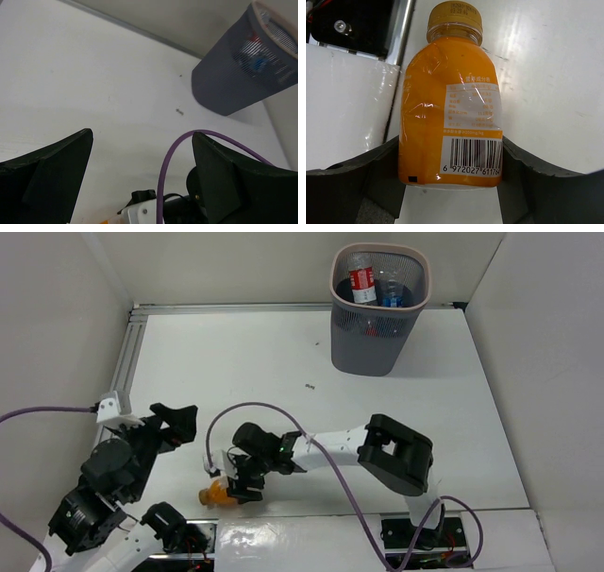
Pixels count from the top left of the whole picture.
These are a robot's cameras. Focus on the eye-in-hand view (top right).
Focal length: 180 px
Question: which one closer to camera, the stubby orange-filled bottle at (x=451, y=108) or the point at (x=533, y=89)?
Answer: stubby orange-filled bottle at (x=451, y=108)

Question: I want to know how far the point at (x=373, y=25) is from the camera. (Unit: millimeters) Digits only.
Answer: 158

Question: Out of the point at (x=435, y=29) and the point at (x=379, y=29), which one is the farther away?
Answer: point at (x=379, y=29)

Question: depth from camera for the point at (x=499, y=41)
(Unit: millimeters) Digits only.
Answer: 157

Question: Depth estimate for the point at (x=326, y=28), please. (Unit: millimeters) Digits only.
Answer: 161

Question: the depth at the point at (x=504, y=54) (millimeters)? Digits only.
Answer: 157

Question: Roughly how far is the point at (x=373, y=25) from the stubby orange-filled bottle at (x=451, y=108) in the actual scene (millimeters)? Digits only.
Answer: 119

